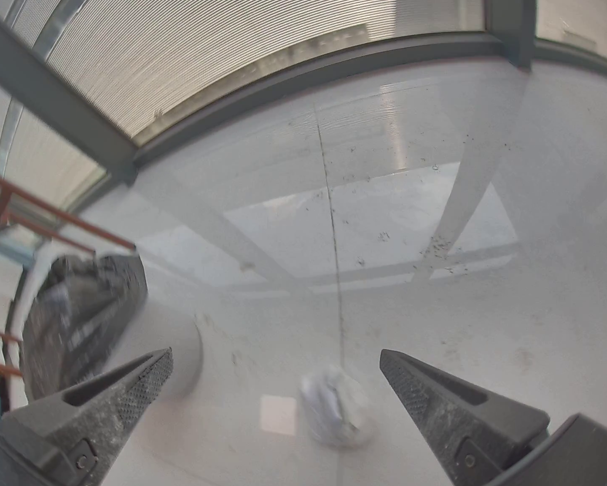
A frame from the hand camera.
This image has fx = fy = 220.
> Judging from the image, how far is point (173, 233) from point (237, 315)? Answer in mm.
That's roughly 307 mm.
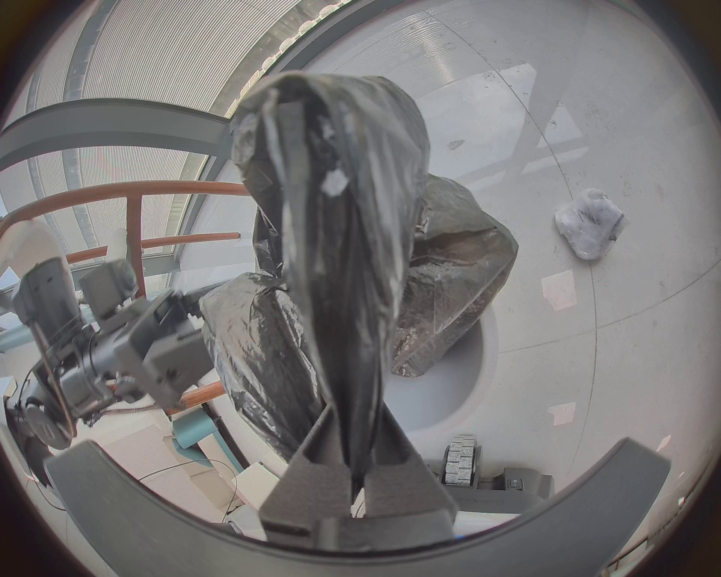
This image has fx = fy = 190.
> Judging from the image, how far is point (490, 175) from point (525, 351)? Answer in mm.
That's roughly 325 mm.
